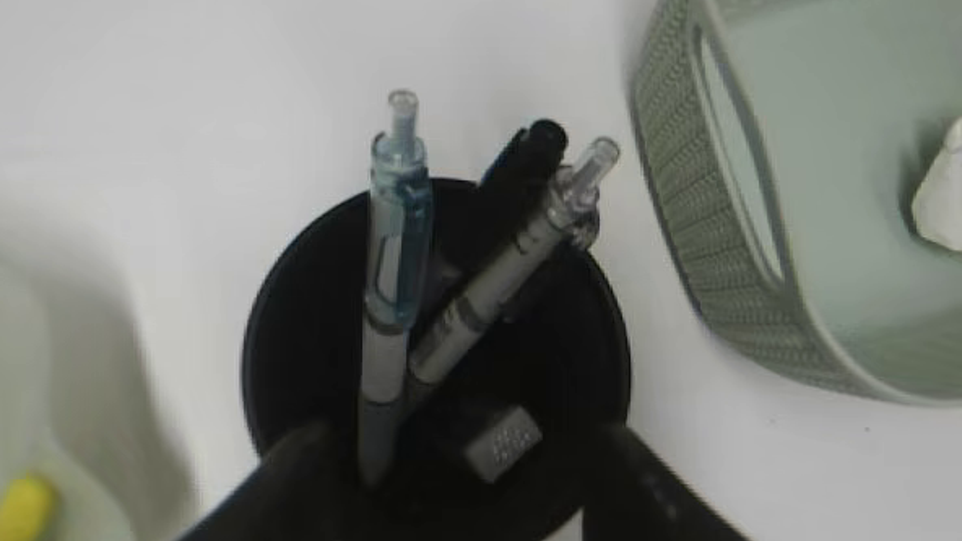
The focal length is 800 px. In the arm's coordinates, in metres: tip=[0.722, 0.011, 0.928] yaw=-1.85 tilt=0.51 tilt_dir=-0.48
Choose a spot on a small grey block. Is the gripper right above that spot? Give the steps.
Small grey block: at (501, 442)
Going straight down, the gripper lands at: (418, 449)
Error right in the picture: about 0.018 m
Error up in the picture: about 0.003 m
Picture right, in the arm's axes = (cos(yaw), sin(yaw)) = (cos(-1.85), sin(-1.85)) = (-0.276, -0.961)
Picture up, in the arm's axes = (-sin(yaw), cos(yaw)) = (0.961, -0.276)
Move = error right * picture right + error up * picture up = 0.018 * (-0.276, -0.961) + 0.003 * (0.961, -0.276) = (-0.002, -0.018) m
New position = tip + move = (0.722, 0.011) + (-0.002, -0.018) = (0.720, -0.007) m
Length of the move = sqrt((-0.002)^2 + (-0.018)^2) = 0.018 m
Lined up (within 0.02 m)? 0.018 < 0.02, so yes
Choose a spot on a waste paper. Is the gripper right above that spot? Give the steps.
Waste paper: at (943, 187)
Going straight down, the gripper lands at: (418, 449)
Error right in the picture: about 0.185 m
Error up in the picture: about 0.085 m
Picture right, in the arm's axes = (cos(yaw), sin(yaw)) = (cos(-1.85), sin(-1.85)) = (-0.276, -0.961)
Picture up, in the arm's axes = (-sin(yaw), cos(yaw)) = (0.961, -0.276)
Move = error right * picture right + error up * picture up = 0.185 * (-0.276, -0.961) + 0.085 * (0.961, -0.276) = (0.031, -0.201) m
New position = tip + move = (0.722, 0.011) + (0.031, -0.201) = (0.753, -0.190) m
Length of the move = sqrt(0.031^2 + (-0.201)^2) = 0.203 m
Lined up (within 0.02 m)? 0.203 >= 0.02, so no
